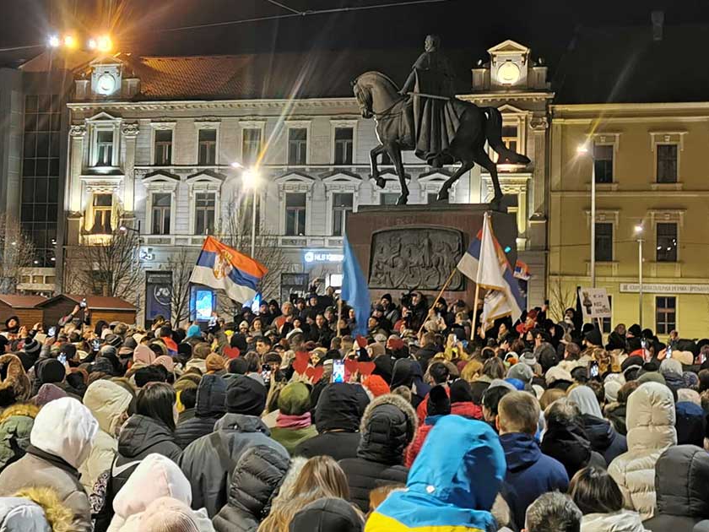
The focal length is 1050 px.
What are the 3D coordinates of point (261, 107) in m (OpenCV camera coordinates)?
(-5.13, -8.70, 57.98)

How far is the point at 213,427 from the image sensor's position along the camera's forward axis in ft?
24.6

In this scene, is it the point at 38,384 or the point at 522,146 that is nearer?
the point at 38,384

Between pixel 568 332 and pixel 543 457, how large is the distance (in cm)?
1396

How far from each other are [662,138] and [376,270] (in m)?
34.7

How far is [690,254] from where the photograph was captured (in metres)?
52.2

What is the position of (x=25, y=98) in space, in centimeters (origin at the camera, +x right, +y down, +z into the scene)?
(-1997, -1018, 6416)

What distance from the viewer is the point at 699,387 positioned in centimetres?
1050

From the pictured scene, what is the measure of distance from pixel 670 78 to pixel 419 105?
3728 centimetres

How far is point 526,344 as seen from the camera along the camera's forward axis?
16963 mm

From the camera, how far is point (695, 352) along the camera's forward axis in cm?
1816

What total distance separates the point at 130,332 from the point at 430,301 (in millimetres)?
6326

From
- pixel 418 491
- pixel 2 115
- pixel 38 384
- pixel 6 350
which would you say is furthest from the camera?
pixel 2 115

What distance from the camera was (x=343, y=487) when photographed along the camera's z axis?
4.76 m

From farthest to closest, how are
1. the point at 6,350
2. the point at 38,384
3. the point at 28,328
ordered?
the point at 28,328 → the point at 6,350 → the point at 38,384

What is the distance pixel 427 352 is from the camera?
1334 cm

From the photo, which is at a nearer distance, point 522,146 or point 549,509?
point 549,509

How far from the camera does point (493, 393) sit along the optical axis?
7.61 metres

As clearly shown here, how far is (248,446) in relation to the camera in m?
6.34

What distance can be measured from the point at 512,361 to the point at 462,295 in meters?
8.38

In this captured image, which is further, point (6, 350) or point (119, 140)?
point (119, 140)

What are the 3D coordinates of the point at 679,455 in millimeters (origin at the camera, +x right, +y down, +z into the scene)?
(1657, 968, 5366)

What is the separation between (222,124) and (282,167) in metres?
4.18
